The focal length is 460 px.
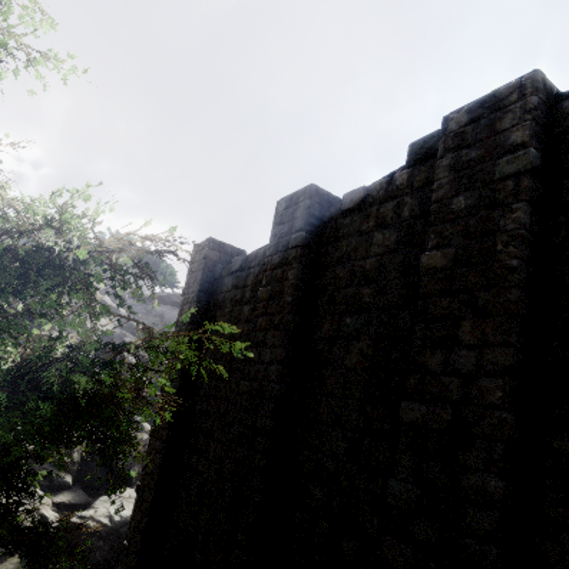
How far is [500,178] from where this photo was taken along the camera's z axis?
5775 mm

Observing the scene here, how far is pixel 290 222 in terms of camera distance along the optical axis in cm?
967

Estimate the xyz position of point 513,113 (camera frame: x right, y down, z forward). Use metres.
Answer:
(2.67, -1.94, 5.98)

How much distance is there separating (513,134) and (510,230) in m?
1.23

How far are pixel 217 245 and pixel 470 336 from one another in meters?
9.45

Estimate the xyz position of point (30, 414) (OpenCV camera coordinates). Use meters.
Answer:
(-1.96, 1.01, 3.30)

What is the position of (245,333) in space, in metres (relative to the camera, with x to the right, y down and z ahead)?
(-0.95, 1.20, 10.64)

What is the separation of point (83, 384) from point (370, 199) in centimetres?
618

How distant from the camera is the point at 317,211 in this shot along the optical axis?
9.41 m

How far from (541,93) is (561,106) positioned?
30cm

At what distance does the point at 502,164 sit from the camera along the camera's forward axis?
19.1ft

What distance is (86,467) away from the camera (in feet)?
73.9

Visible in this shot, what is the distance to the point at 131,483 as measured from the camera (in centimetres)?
2281

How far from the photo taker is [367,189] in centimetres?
855

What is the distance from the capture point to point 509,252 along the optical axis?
5329mm

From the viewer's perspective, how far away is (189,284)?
13800 mm
